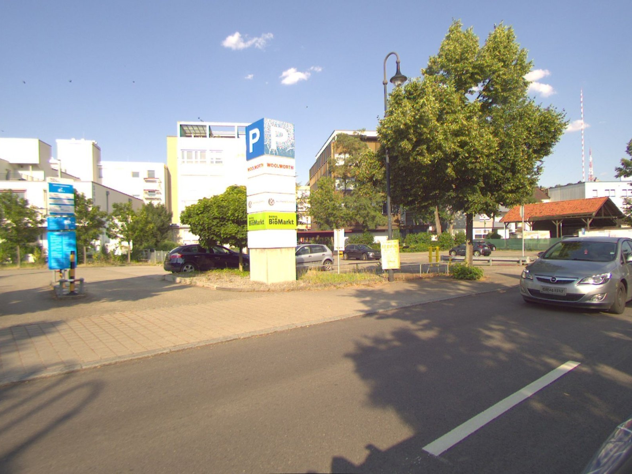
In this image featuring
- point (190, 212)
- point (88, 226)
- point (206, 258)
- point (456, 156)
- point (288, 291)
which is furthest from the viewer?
point (88, 226)

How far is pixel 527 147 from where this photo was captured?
11.6 metres

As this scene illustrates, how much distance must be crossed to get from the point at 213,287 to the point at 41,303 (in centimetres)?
408

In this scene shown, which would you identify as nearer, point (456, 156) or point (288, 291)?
point (288, 291)

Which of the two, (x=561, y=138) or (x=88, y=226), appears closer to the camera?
(x=561, y=138)

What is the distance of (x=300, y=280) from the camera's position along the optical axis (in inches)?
444

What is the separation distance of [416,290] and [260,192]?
4992 mm

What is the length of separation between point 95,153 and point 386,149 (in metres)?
67.7

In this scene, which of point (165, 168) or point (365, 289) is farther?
point (165, 168)

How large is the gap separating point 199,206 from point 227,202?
1.04m

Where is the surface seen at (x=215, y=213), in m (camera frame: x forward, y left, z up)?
(13.99, 3.59, 0.79)

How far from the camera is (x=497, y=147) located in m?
11.9

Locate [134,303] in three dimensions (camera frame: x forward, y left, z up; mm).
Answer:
(8281, 3841, -1345)

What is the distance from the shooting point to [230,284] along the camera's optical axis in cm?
1155

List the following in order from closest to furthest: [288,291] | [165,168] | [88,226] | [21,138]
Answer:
[288,291], [88,226], [21,138], [165,168]

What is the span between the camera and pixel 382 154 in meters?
13.1

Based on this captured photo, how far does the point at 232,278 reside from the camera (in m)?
13.0

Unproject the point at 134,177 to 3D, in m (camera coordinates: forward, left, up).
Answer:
(67.99, 31.56, 9.97)

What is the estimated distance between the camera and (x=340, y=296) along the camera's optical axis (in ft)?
29.7

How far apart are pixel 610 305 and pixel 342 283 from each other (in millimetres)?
6087

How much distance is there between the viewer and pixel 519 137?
1156 cm

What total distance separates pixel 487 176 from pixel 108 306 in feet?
36.8

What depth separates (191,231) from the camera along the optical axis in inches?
609
